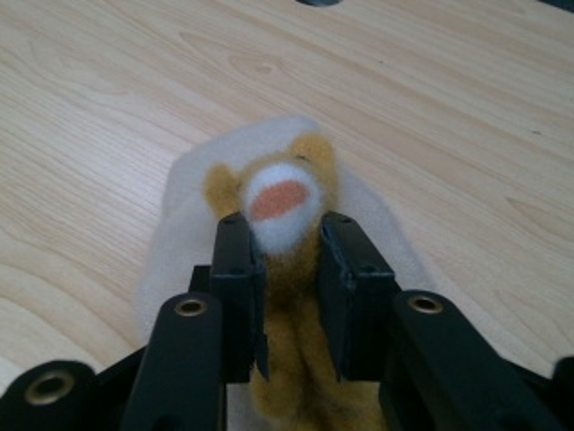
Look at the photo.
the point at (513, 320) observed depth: 19.1cm
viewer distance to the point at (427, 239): 20.4cm
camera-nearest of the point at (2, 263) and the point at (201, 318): the point at (201, 318)
